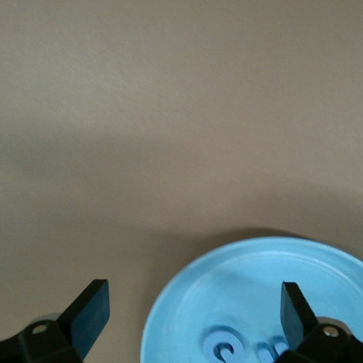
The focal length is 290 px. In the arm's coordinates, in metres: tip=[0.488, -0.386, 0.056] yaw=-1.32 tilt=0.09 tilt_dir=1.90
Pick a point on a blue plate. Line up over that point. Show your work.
Blue plate: pixel (219, 290)
Where the gripper would land: (204, 268)
Error right in the picture ≈ 0.010 m
Error up in the picture ≈ -0.023 m
Picture right, in the arm's axes = (cos(yaw), sin(yaw)) = (cos(-1.32), sin(-1.32)) = (0.248, -0.969)
Picture up, in the arm's axes = (-sin(yaw), cos(yaw)) = (0.969, 0.248)
Move = error right * picture right + error up * picture up = 0.010 * (0.248, -0.969) + (-0.023) * (0.969, 0.248) = (-0.020, -0.015) m
Target = tip + move = (0.488, -0.386) + (-0.020, -0.015) = (0.468, -0.401) m
Length of the move = sqrt((-0.020)^2 + (-0.015)^2) = 0.025 m
Lined up already (within 0.02 m)? 0.025 >= 0.02, so no
